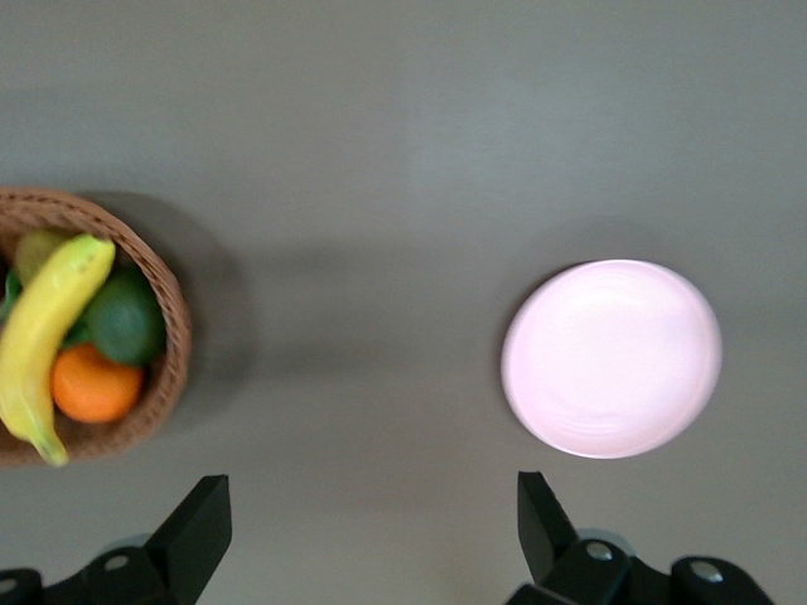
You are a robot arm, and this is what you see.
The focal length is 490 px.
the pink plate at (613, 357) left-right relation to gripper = right
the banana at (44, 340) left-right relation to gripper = left
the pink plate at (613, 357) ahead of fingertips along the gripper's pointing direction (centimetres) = 30.3
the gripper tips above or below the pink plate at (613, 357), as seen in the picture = below
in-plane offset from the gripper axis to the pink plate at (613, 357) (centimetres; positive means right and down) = [21.4, 2.7]
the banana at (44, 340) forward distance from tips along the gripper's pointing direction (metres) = 0.241
